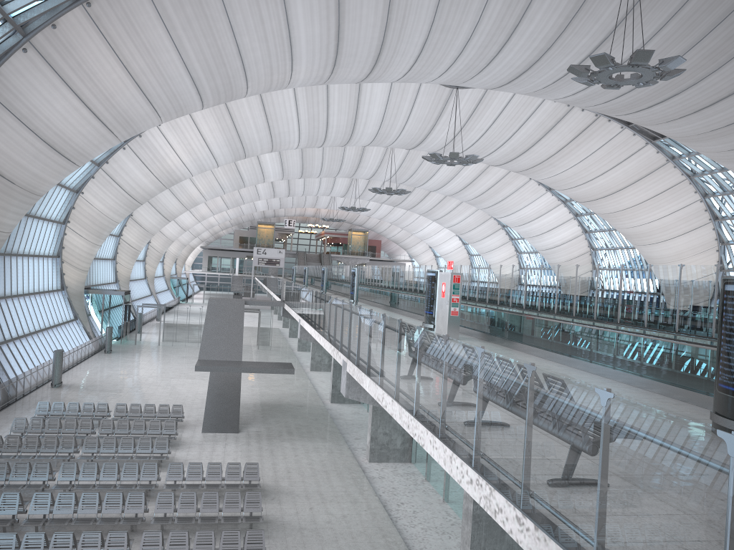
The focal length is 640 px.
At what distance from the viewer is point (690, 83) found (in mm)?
30255

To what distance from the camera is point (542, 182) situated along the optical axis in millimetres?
54533

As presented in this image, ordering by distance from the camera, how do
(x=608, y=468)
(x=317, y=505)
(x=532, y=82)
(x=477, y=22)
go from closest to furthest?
1. (x=608, y=468)
2. (x=317, y=505)
3. (x=477, y=22)
4. (x=532, y=82)

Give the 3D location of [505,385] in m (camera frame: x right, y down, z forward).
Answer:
(1.08, 0.87, 4.97)

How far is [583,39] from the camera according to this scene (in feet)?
92.0

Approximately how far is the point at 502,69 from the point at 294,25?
11005 mm

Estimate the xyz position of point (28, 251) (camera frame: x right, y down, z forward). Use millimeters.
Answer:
(-19298, -1368, 36219)

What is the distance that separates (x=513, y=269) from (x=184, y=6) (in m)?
15.0

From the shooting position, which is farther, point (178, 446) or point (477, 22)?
point (477, 22)

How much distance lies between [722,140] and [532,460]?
3619cm

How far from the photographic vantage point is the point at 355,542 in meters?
15.6

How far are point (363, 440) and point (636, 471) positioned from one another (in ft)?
75.4

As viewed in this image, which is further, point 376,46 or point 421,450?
point 376,46

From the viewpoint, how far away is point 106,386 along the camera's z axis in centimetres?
3260

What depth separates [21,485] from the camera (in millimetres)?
16891

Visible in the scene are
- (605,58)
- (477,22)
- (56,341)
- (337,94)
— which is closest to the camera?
(605,58)

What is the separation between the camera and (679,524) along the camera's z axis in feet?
9.75

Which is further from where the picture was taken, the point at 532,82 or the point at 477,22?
the point at 532,82

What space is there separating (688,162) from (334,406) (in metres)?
31.6

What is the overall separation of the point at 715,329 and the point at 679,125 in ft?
89.8

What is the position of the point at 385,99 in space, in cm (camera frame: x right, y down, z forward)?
(128, -1183, 4272)

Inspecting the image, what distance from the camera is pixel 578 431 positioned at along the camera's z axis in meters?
3.89

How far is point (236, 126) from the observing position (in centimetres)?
4243
